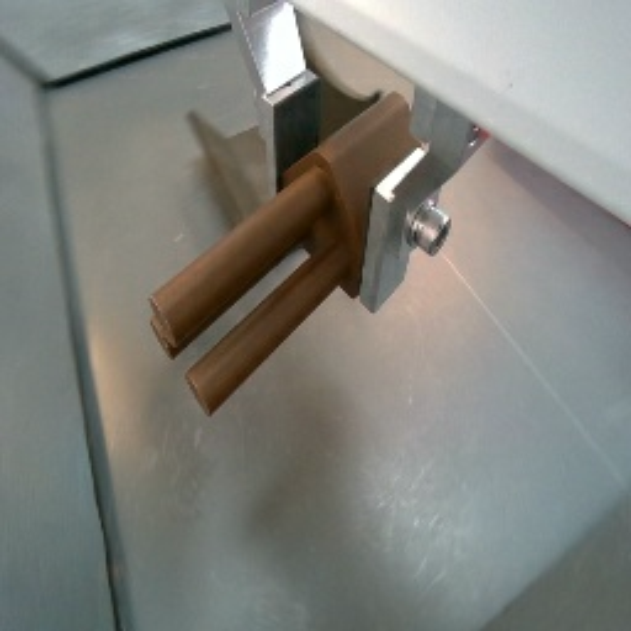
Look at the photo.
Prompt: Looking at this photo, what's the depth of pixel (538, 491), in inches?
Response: 8.0 in

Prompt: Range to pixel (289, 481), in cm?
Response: 20.9 cm

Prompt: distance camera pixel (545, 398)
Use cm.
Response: 22.8 cm

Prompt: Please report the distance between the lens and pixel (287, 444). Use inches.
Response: 8.6 in

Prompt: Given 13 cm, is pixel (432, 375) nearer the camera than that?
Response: No

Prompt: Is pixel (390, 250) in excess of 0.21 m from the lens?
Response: No

